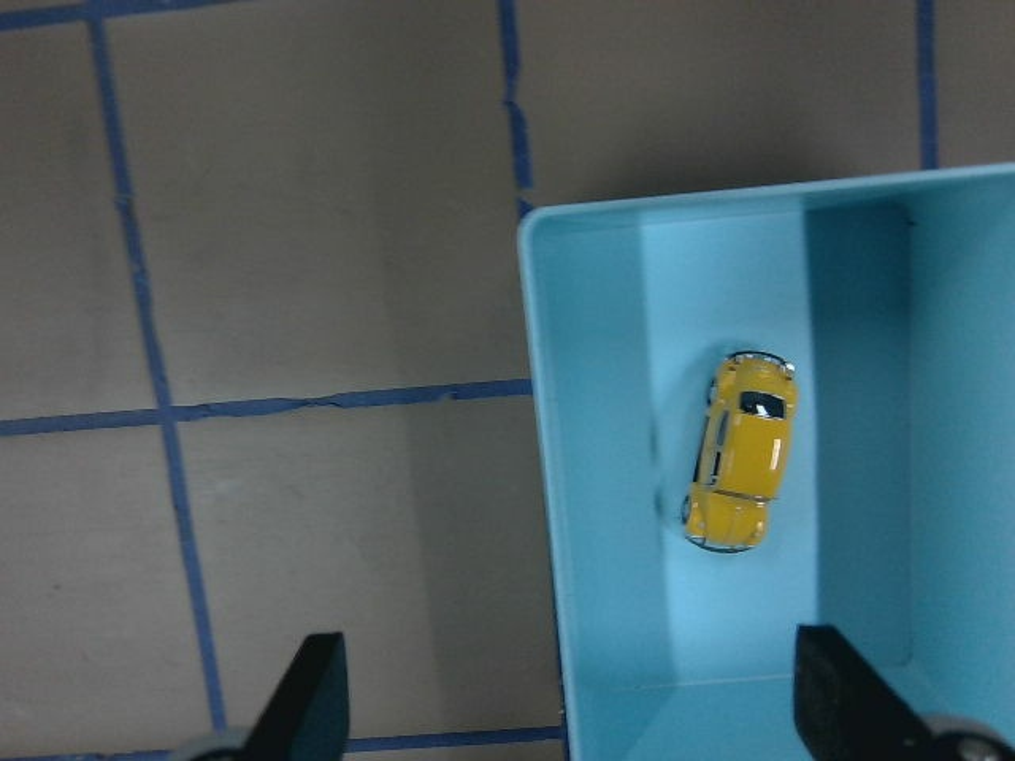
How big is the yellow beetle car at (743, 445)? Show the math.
Real span ~ 12.1 cm
Edges: (719, 550), (765, 353)
Span in the image = sqrt((765 - 719)**2 + (550 - 353)**2) = 202 px
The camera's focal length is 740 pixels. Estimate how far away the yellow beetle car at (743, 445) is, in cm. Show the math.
Distance from the camera = focal length * real span / span in the image = 740 * 12.1 / 202 = 44.3 cm
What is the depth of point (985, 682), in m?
0.403
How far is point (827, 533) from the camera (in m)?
0.463
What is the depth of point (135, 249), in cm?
44.5
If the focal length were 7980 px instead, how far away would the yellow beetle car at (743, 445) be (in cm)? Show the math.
Distance from the camera = focal length * real span / span in the image = 7980 * 12.1 / 202 = 478.0 cm
